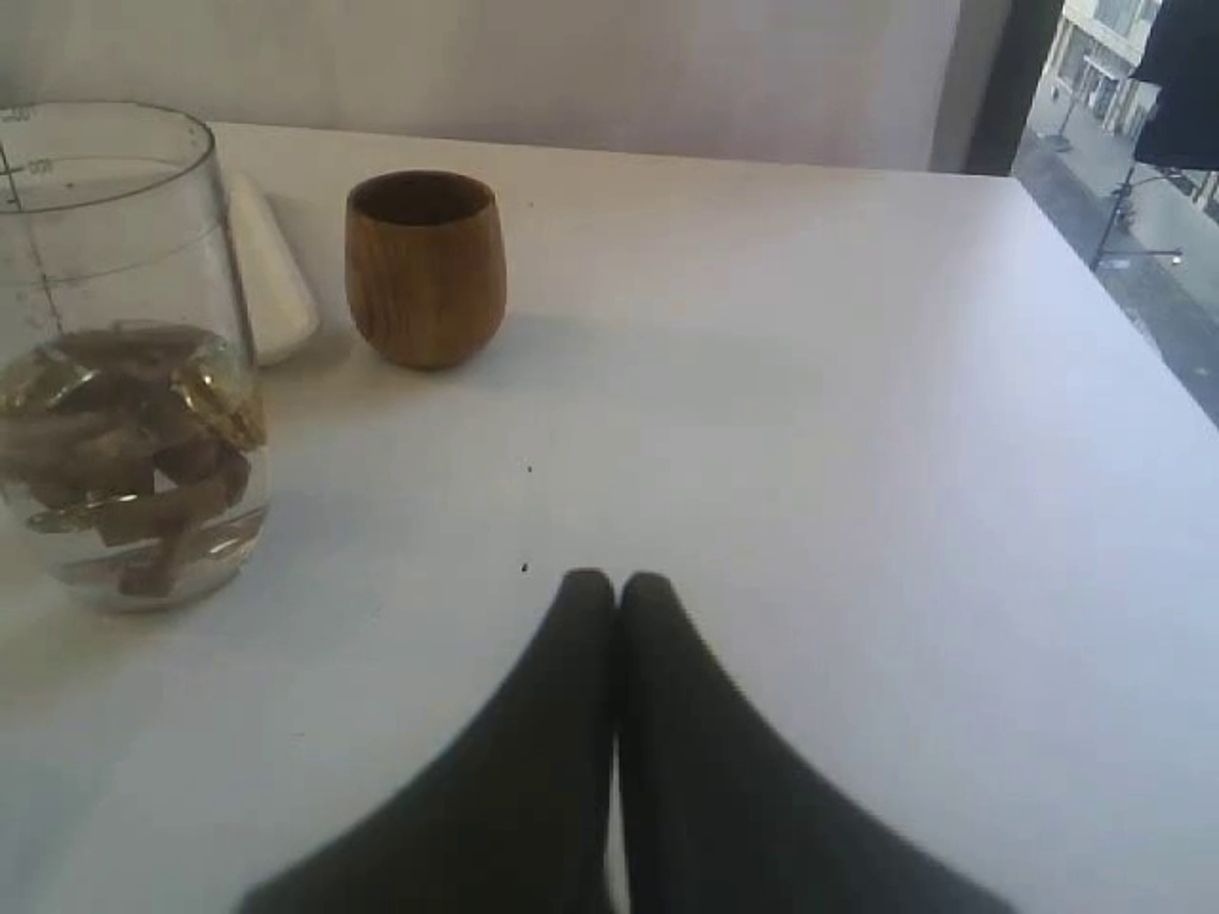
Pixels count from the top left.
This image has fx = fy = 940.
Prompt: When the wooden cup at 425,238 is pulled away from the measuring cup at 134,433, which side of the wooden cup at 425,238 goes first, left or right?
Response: Right

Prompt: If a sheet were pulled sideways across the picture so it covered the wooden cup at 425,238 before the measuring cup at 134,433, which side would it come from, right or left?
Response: Right

